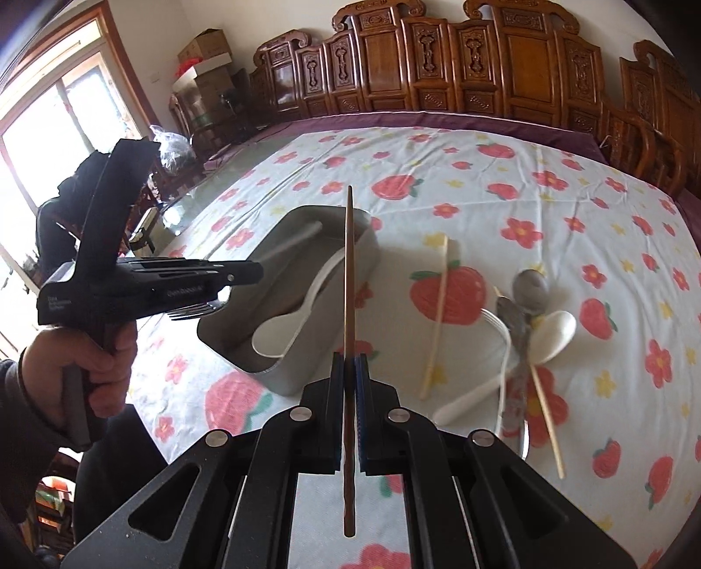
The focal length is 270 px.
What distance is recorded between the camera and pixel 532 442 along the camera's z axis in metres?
0.151

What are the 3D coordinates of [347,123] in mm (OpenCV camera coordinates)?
(-8, -806, 1079)

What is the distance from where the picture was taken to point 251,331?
0.293 meters

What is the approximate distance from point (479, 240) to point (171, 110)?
2.286 meters

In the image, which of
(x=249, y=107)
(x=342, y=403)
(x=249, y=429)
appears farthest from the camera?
(x=249, y=107)

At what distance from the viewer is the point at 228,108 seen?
1.372 metres

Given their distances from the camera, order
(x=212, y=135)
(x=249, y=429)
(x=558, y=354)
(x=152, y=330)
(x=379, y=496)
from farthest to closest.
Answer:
(x=212, y=135) → (x=152, y=330) → (x=249, y=429) → (x=558, y=354) → (x=379, y=496)

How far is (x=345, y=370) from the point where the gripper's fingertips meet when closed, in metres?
0.017

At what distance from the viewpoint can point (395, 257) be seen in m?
0.308

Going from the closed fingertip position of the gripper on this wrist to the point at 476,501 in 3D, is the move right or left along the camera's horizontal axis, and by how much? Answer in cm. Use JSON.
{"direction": "right", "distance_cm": 3.1}

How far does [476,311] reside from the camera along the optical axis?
238 millimetres

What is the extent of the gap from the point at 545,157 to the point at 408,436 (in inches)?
22.93

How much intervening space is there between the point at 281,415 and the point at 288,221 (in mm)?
292

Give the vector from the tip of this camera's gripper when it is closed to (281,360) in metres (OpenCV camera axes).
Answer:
(-0.052, 0.013, 0.067)

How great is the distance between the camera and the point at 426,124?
0.862 metres

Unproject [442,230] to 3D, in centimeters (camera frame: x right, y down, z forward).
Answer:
(11.7, -8.1, 31.7)

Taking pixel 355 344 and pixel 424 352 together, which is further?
pixel 355 344

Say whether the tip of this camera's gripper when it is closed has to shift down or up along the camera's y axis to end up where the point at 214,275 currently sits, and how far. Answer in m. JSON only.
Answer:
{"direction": "up", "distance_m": 0.049}

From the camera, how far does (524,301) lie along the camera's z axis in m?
0.216

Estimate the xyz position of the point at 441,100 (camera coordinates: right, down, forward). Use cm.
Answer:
(42.4, -89.7, 94.5)

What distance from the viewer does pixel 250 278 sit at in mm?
215

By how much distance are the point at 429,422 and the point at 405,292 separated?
8.15 inches

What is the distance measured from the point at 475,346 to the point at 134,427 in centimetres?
41.4

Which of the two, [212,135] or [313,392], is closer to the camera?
[313,392]

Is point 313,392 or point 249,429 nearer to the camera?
point 313,392

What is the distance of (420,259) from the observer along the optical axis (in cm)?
29.7

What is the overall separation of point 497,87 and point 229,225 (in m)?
1.171
